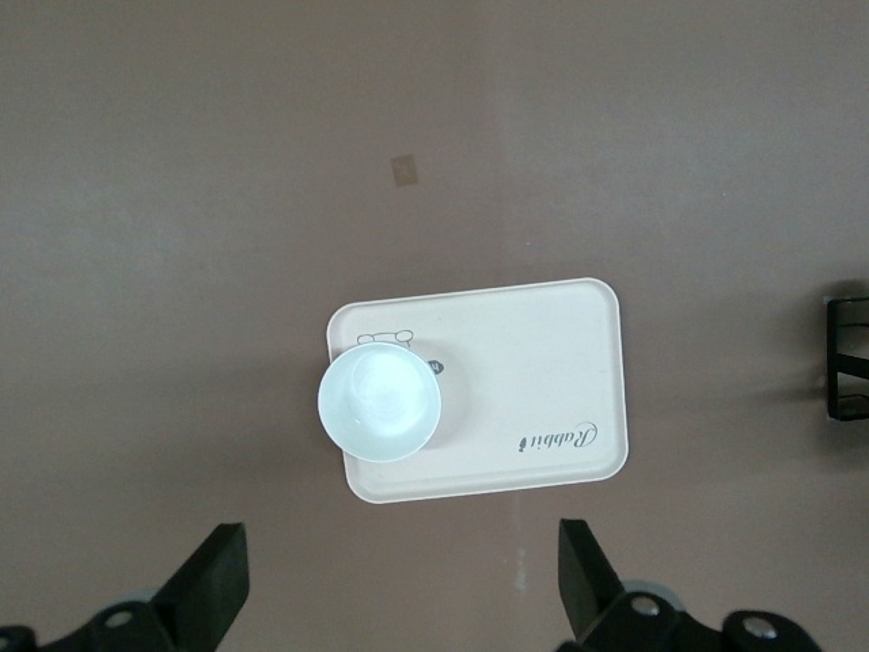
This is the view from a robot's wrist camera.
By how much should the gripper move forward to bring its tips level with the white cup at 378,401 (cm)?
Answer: 38.6 cm forward.
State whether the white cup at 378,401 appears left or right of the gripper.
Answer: Left, that's it.
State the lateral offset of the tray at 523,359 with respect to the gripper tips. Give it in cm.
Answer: Best guess: 10.0 cm right.
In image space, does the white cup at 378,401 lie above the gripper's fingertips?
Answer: Yes.
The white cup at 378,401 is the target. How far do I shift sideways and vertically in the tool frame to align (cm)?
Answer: Move the gripper 5.4 cm left and 4.5 cm down.
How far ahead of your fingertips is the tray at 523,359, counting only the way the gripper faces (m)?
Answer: 0.398 m or so.
